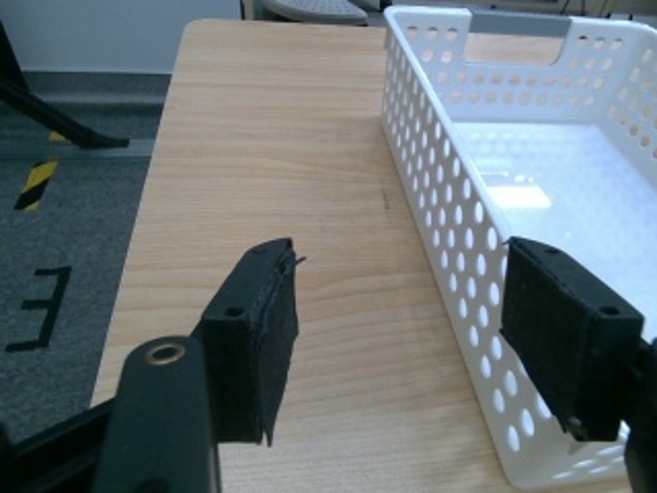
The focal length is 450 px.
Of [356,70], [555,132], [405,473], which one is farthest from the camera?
[356,70]

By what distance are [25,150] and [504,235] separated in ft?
4.534

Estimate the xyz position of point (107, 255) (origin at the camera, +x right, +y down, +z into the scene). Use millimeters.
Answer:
(-479, 20, 993)

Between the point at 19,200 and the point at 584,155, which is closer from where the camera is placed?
the point at 584,155

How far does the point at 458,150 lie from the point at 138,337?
0.166 m

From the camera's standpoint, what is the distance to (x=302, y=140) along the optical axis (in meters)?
0.323

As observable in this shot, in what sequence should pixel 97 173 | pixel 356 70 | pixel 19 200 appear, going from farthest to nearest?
pixel 97 173 → pixel 19 200 → pixel 356 70

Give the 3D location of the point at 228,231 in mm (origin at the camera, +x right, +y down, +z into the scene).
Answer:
(-56, -9, 257)

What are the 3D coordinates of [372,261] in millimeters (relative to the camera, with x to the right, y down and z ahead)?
(25, 9, 249)

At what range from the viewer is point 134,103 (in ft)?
4.413

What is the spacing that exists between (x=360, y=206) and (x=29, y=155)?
4.068 feet

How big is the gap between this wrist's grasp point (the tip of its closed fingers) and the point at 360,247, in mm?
144

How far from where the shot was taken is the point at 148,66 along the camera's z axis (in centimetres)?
134.9

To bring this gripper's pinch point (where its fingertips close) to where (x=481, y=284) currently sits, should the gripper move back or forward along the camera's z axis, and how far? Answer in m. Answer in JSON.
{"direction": "forward", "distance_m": 0.071}

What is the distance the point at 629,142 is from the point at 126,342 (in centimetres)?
37.1

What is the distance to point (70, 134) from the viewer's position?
1174 millimetres

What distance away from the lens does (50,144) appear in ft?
4.049

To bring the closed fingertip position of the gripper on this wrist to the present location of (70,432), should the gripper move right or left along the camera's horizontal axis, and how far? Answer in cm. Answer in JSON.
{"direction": "left", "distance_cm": 5.2}

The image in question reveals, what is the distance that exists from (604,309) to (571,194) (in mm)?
266

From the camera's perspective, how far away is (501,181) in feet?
0.998

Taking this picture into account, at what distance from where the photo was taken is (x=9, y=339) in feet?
2.766

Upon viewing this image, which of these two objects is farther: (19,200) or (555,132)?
(19,200)

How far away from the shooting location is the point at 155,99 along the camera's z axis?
1.357 m

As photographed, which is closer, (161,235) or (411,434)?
(411,434)

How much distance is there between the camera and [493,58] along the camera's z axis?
0.448m

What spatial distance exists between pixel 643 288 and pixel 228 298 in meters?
0.262

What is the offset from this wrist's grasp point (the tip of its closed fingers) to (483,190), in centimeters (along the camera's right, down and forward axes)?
(4.4, -2.9, 6.0)
